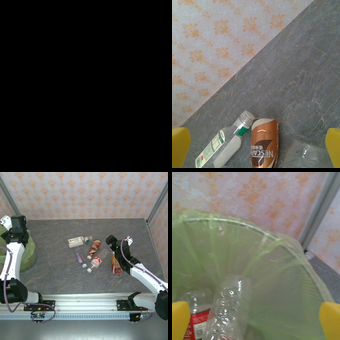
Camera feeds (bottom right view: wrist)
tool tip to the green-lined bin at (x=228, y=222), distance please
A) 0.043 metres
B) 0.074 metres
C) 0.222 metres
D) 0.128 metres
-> D)
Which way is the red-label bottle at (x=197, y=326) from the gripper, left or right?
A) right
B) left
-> B)
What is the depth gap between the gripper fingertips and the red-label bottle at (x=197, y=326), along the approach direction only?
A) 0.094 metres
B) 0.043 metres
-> A)
